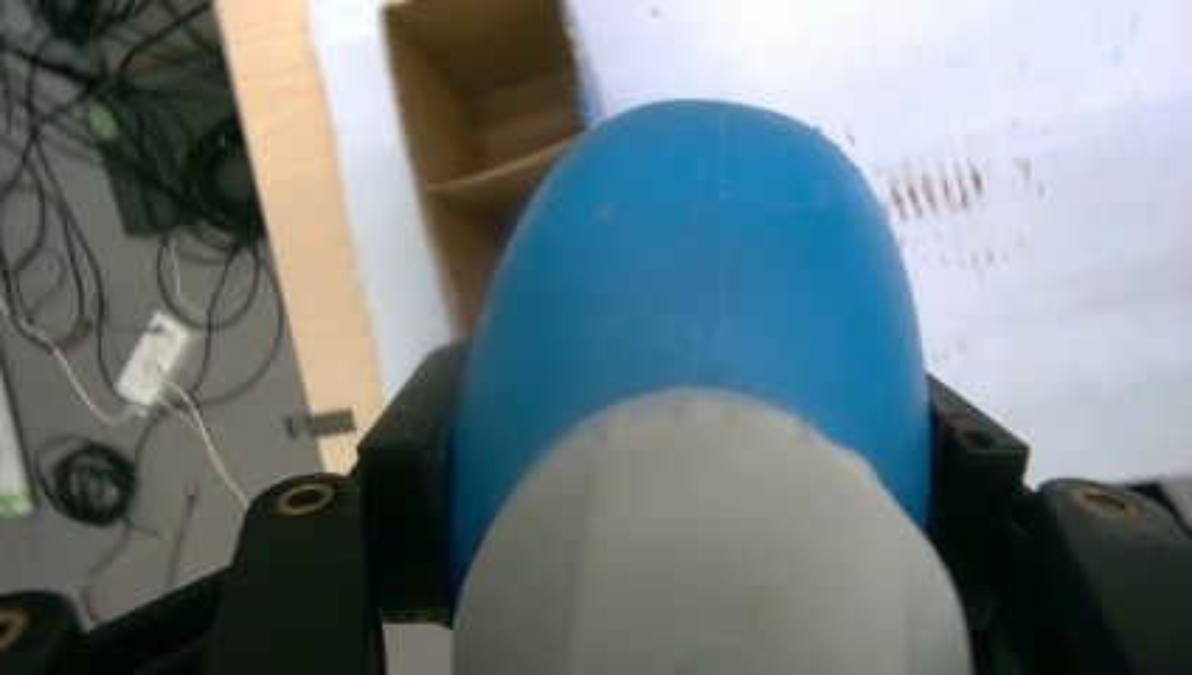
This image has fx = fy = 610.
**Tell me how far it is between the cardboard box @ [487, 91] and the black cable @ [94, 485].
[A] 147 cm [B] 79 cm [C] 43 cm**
[A]

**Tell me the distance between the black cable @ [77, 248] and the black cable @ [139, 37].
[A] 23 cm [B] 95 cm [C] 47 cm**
[C]

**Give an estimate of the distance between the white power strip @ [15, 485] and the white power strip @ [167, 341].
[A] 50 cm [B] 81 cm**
[A]

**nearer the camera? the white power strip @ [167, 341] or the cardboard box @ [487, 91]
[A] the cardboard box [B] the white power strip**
[A]

